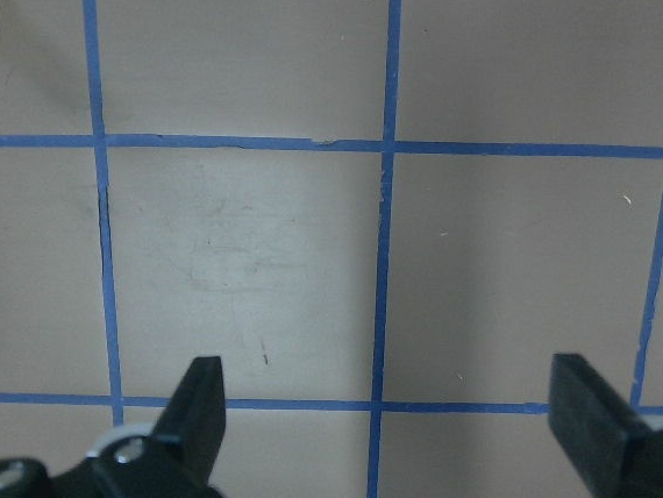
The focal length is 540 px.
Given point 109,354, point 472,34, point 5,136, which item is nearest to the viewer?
point 472,34

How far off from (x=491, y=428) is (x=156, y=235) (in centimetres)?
35.3

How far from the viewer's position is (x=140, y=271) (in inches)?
18.95

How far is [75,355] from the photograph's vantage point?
502 mm

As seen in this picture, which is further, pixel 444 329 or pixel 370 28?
pixel 444 329

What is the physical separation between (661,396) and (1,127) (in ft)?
2.059

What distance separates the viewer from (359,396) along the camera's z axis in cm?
50.6

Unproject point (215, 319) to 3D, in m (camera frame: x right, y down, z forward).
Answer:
(-0.103, 0.063, 0.491)

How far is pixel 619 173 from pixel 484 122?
0.124 m

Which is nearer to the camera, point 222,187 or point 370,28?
point 370,28

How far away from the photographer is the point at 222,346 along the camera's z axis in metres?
0.497

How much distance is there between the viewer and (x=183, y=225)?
0.470m

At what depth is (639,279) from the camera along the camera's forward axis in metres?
0.472

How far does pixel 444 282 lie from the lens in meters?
0.477

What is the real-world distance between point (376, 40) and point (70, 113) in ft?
0.843

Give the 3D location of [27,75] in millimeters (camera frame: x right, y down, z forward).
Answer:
(-246, -141, 443)

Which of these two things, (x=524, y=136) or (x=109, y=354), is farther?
(x=109, y=354)

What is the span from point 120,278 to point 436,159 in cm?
29.3

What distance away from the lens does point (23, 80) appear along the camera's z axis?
0.444 meters

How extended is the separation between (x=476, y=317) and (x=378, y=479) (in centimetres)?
18.6

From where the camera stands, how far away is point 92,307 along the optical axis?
0.490m

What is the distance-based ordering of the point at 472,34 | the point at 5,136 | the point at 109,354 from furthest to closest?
the point at 109,354 → the point at 5,136 → the point at 472,34

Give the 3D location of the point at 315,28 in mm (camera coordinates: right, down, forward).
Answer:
(-12, -175, 429)
